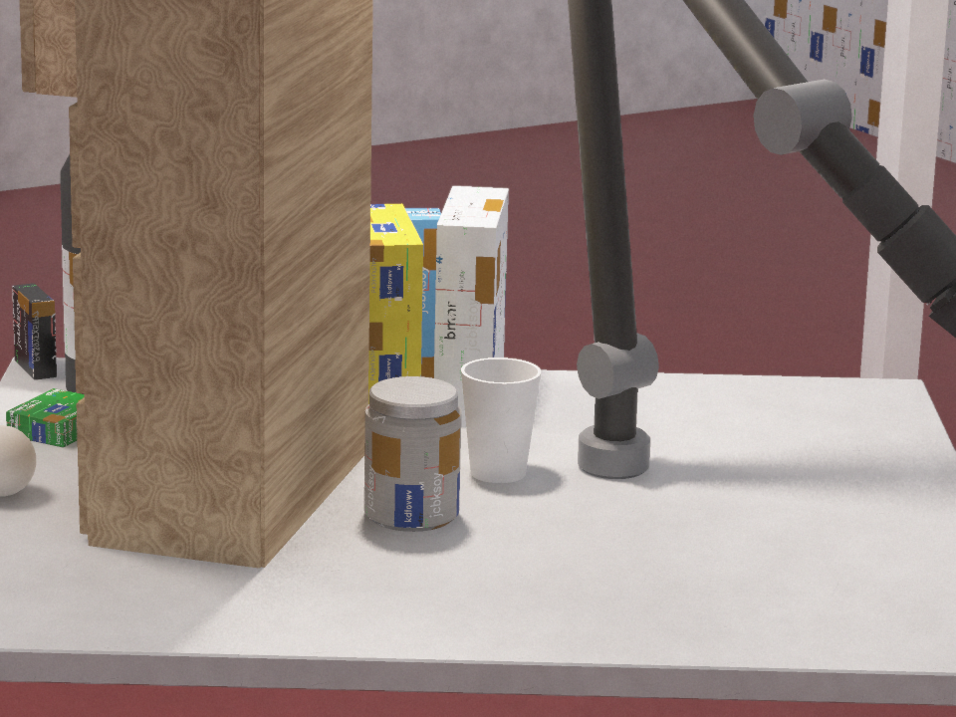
Question: Would you say the spot at pixel (x=266, y=496) lies more than 300 centimetres from where the camera is?
Answer: no

Question: I'd like to know the distance between the spot at pixel (x=266, y=496) and the jar at pixel (x=412, y=453). [cm] A rough figure will do. Don't use digits.
Answer: fifteen centimetres

Question: What's the camera's distance to the box at pixel (x=470, y=282)? [cm] A rough figure will do. Don't use digits.
Answer: two hundred sixty-three centimetres

